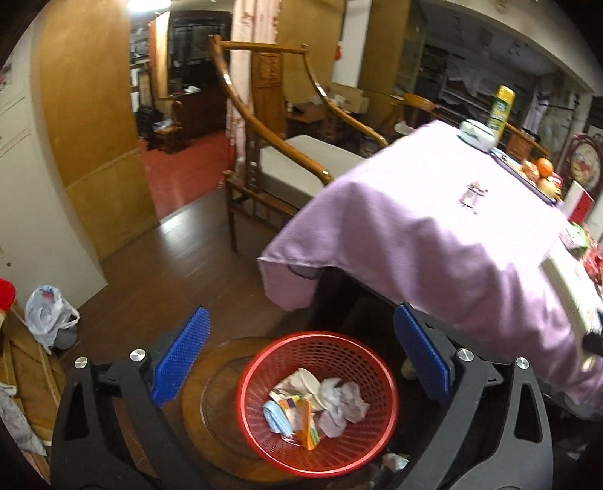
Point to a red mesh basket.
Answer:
(264, 441)

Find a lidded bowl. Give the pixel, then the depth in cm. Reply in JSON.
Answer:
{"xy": [477, 134], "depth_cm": 55.5}

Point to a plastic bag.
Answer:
(47, 313)

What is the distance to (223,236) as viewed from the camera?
125.7cm

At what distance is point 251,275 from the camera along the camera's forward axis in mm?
1071

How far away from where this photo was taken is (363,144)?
223.1cm

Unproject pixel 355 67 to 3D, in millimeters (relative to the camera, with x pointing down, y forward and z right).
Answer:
(-1921, 1981, 585)

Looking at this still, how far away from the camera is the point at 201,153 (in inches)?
91.55

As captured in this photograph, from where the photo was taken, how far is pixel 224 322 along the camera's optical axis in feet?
2.88

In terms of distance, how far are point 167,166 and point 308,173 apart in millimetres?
1992

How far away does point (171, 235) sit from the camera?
122.4 cm

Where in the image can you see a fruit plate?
(535, 177)

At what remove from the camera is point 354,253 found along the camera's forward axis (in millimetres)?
246

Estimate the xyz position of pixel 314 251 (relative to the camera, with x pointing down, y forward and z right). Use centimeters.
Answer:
(1.1, 25.7, 1.4)

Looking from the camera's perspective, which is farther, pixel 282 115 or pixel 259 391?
pixel 282 115

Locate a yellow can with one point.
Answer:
[501, 107]

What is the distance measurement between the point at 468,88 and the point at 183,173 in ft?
17.88

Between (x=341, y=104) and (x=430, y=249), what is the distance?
95.51 inches

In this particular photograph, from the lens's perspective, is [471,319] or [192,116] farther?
[192,116]

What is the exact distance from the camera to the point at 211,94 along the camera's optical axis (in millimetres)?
2593

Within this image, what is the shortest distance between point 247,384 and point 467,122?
943 mm

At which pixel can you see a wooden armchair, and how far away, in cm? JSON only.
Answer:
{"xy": [279, 166], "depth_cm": 81.1}

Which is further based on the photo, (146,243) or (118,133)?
(146,243)
